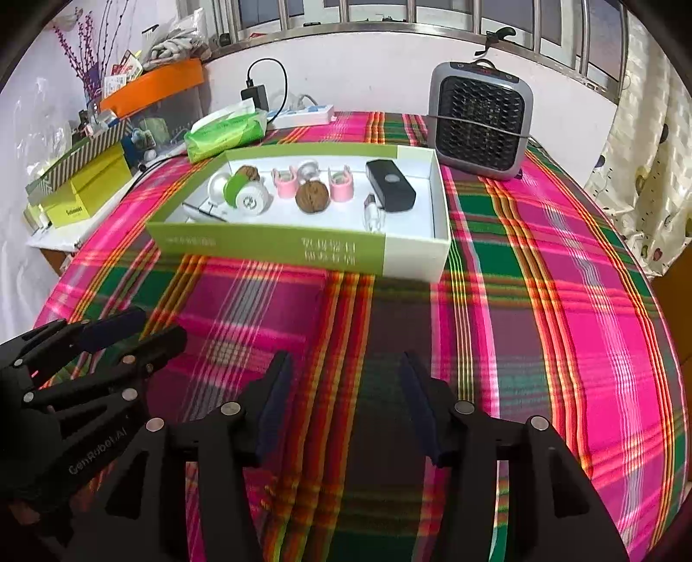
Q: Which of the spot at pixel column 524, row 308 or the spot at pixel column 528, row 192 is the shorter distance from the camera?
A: spot at pixel column 524, row 308
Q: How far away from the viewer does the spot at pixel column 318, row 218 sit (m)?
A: 0.215
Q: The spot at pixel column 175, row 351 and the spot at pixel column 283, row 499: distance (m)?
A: 0.098
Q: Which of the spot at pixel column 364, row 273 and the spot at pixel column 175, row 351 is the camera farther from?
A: spot at pixel column 364, row 273
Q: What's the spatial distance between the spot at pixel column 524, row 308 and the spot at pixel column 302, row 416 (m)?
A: 0.153
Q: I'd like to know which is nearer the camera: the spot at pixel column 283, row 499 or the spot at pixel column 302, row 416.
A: spot at pixel column 283, row 499
